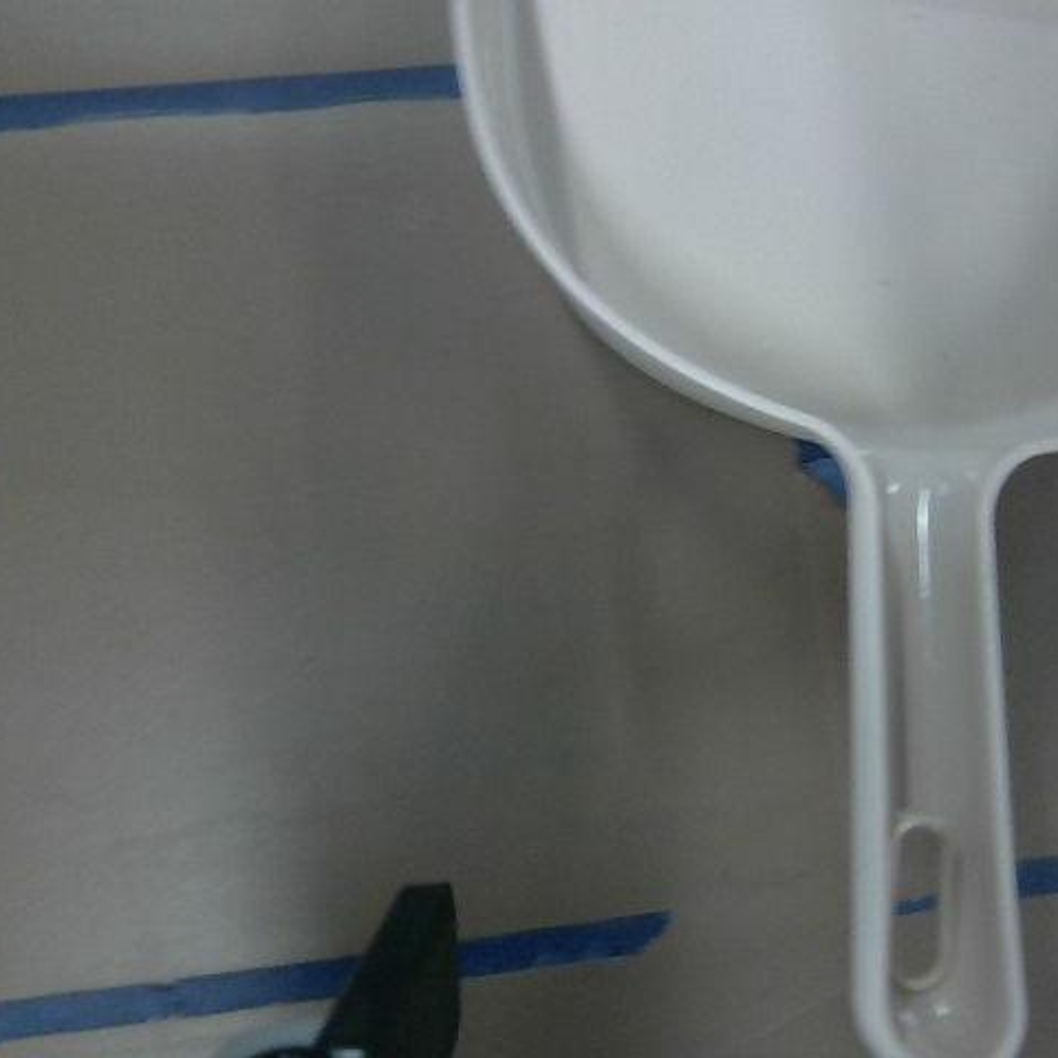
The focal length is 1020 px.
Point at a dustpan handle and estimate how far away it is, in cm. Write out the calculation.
Position in the image: (926, 660)
Endpoints: (853, 755), (1003, 753)
Span in the image = √((1003 - 853)² + (755 - 753)²) = 150 px
Physical span ≈ 3.1 cm
Depth = focal length · physical span / span in the image = 1020 · 3.1 / 150 = 21.1 cm
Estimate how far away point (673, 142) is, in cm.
28.5
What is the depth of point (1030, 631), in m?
0.289
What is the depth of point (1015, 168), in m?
0.294
